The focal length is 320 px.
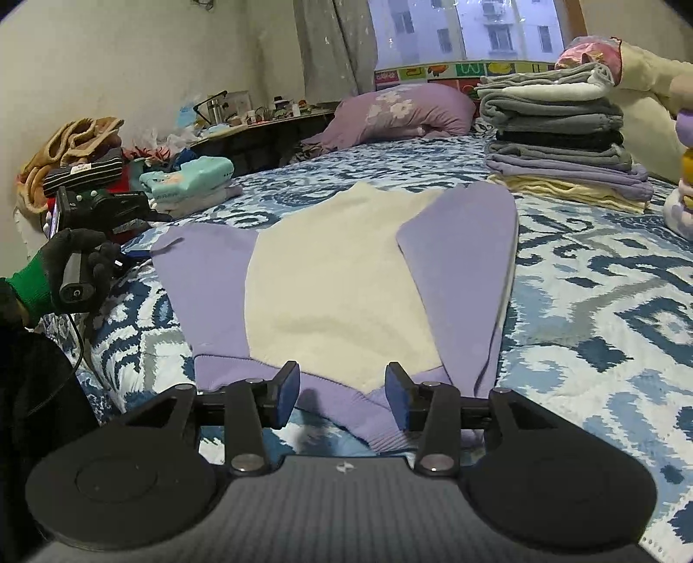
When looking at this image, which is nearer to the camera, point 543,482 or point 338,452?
point 543,482

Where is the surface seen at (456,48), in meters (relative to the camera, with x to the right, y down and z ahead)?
(0.631, -1.368, 1.334)

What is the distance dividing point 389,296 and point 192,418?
0.176 metres

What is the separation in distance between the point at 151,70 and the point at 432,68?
1.669 m

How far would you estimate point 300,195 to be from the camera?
57.9cm

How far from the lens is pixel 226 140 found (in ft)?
4.740

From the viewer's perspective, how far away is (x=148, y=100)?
1399mm

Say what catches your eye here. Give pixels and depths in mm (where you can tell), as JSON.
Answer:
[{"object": "blue-and-white patterned bedspread", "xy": [607, 303], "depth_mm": 179}, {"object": "ribbed lilac hem", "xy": [368, 415], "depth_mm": 148}, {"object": "lilac flowered pillow", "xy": [399, 110], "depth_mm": 1178}, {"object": "window", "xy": [468, 26]}, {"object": "sweater", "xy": [333, 282], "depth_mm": 259}, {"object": "mint-green folded garment", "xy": [190, 175], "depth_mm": 626}]

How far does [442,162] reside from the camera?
0.718m

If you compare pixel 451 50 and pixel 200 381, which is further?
pixel 451 50

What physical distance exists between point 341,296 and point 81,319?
355 mm

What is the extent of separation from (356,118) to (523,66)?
3.155 ft

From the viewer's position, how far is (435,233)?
285 millimetres

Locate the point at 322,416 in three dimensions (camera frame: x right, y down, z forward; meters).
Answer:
(-0.011, 0.064, 0.158)

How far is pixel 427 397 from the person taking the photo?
97mm

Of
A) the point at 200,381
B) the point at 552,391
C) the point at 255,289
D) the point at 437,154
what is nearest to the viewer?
the point at 552,391

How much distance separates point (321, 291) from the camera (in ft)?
0.817

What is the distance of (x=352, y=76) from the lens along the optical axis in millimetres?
1648
